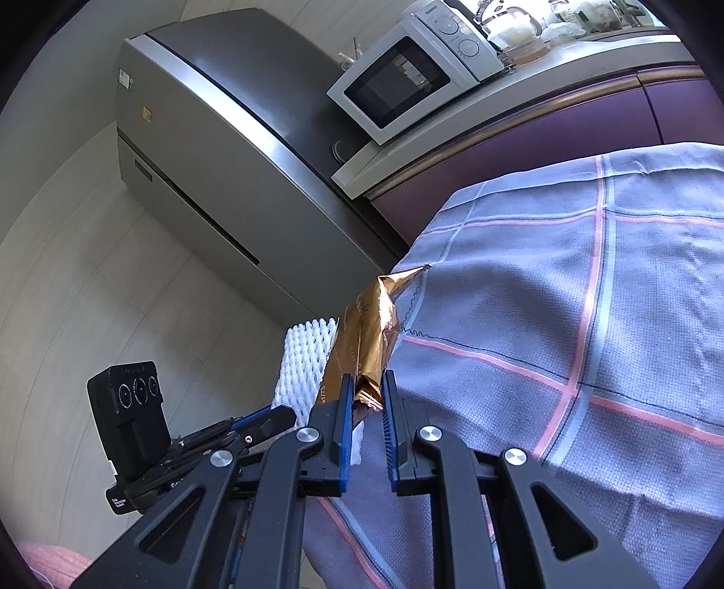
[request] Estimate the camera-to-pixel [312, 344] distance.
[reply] It's roughly 21.4cm from the lens.
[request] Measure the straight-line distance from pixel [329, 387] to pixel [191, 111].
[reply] They're about 82.0cm apart.
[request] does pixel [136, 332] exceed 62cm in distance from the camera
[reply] Yes
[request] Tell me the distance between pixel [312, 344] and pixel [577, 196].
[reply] ~27.1cm
